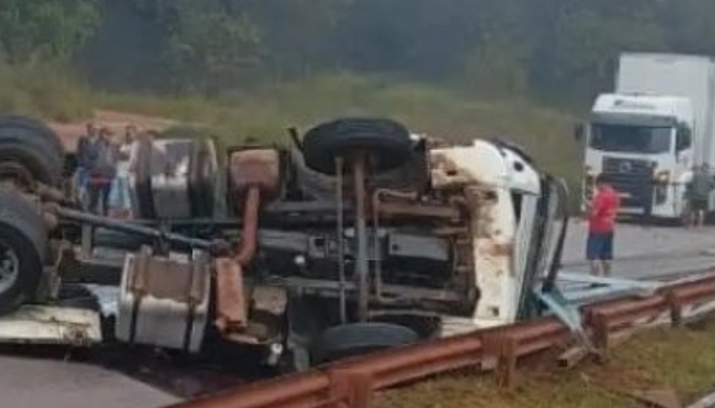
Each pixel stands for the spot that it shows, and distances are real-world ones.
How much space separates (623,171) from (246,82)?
1163cm

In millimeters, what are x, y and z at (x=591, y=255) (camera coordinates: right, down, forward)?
(3057, 677, 25582)

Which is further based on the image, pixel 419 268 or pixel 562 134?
pixel 562 134

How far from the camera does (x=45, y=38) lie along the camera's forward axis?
46513 millimetres

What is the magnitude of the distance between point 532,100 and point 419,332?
4649 centimetres

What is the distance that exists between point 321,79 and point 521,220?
37746 mm

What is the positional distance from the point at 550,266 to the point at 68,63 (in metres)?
36.5

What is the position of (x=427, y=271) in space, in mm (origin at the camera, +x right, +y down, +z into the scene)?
(486, 475, 13618)

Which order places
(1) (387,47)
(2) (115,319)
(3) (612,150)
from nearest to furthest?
(2) (115,319) < (3) (612,150) < (1) (387,47)

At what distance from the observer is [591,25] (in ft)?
211

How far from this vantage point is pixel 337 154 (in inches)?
530

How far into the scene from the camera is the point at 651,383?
13.4m

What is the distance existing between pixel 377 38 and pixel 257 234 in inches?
1994

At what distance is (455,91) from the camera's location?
52172mm

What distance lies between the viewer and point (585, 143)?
45581mm

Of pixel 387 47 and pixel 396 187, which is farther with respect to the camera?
pixel 387 47

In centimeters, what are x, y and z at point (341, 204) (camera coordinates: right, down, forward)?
(-11, 0, 1336)

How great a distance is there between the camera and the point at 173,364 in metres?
13.6

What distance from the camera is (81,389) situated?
12.6 meters

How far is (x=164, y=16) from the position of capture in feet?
150

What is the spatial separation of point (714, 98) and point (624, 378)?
3640 cm

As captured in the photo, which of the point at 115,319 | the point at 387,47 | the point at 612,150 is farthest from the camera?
the point at 387,47
